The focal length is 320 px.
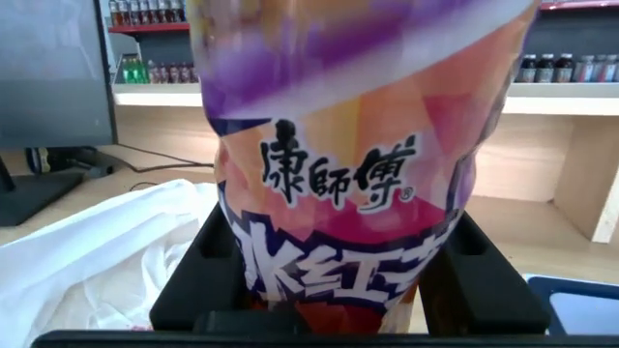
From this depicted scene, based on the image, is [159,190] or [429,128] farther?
[159,190]

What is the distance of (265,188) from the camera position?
62 millimetres

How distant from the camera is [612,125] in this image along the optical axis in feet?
1.175

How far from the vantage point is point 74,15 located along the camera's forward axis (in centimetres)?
46.3

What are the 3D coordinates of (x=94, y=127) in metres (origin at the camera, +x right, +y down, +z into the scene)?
(-0.334, -0.076, 0.488)

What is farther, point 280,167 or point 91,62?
point 91,62

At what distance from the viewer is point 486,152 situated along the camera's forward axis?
1.554 feet

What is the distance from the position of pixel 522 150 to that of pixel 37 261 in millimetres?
601

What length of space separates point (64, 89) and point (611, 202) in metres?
0.754

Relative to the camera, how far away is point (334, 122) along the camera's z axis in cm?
5.4

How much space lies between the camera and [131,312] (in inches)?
11.86

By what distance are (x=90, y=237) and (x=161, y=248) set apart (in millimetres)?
72

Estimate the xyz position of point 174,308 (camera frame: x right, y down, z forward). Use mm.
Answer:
(-28, 28, 66)

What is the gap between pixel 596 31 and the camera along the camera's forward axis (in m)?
1.509

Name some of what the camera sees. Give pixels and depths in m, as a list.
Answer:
- bag (106, 261): 0.341 m
- bottle (359, 174): 0.058 m

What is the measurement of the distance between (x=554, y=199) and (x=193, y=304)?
1.825 ft

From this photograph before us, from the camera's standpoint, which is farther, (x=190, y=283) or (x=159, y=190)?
(x=159, y=190)

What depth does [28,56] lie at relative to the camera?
47.5 cm
